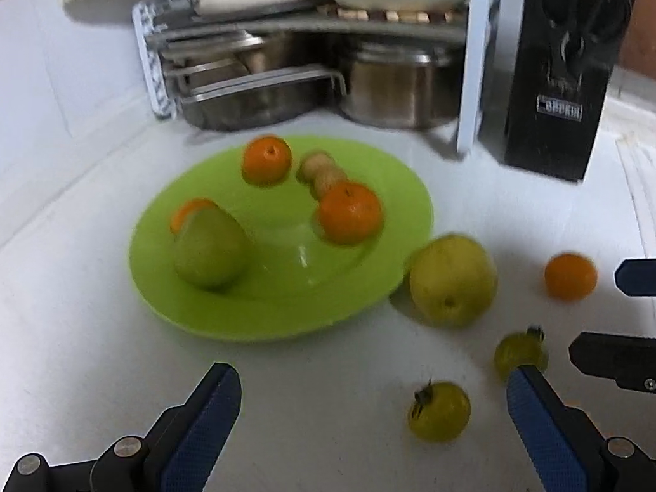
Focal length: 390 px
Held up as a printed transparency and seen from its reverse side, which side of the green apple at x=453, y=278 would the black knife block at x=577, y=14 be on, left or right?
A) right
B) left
B)
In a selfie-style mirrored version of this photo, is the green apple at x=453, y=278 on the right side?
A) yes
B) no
B)
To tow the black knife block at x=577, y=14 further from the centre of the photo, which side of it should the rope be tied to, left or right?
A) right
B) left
A)
